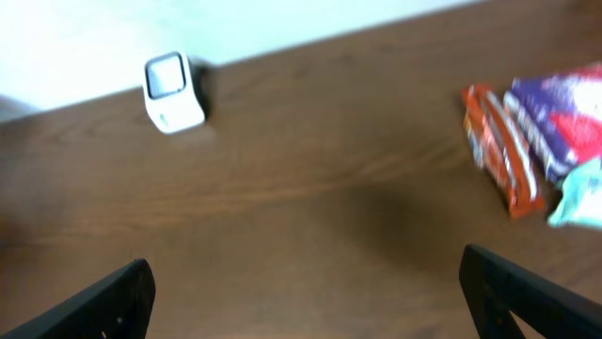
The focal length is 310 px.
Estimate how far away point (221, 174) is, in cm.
48.0
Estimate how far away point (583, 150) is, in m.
0.32
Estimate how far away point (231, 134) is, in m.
0.52
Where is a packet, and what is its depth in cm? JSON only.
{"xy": [499, 144], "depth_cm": 36.3}
